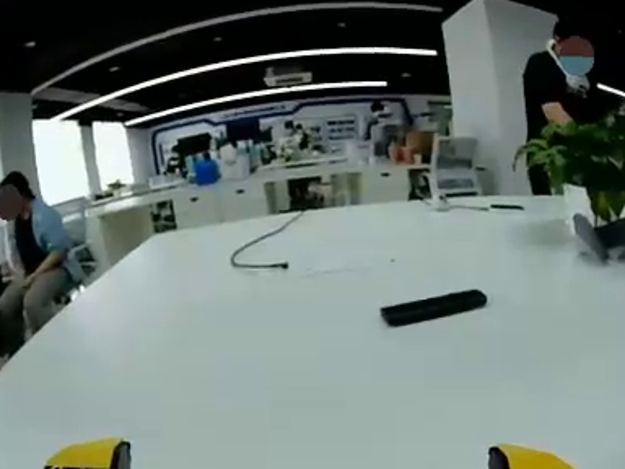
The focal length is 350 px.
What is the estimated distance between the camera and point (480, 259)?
587 millimetres

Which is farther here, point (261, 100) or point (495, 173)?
point (261, 100)

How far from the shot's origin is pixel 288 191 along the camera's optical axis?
149.92 inches

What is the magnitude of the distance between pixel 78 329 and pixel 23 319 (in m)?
1.63

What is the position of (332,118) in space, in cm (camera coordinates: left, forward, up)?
(-29.3, 483.7, 170.7)

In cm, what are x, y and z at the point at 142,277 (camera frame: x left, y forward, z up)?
(38.9, 71.5, -9.0)

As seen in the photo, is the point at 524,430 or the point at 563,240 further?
the point at 563,240

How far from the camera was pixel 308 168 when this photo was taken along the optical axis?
283.6cm

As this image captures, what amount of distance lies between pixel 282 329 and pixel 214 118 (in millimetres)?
5208

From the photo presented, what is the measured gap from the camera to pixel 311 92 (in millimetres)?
5057

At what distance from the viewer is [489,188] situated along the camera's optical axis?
112.67 inches

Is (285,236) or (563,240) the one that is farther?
(285,236)

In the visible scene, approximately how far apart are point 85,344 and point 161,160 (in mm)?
5147

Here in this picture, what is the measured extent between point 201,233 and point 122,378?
0.75 metres

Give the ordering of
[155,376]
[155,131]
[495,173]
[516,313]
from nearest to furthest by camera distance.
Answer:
[155,376] → [516,313] → [495,173] → [155,131]

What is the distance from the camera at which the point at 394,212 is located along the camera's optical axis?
1023 millimetres

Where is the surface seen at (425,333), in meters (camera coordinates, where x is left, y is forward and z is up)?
(-0.135, 0.383, -0.115)

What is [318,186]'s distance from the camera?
3784 mm

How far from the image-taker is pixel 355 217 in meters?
1.01

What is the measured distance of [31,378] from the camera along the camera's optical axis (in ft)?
1.11

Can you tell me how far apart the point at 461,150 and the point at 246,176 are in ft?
6.35

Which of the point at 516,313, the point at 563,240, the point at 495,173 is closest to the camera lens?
the point at 516,313

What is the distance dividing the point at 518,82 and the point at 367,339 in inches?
122.05
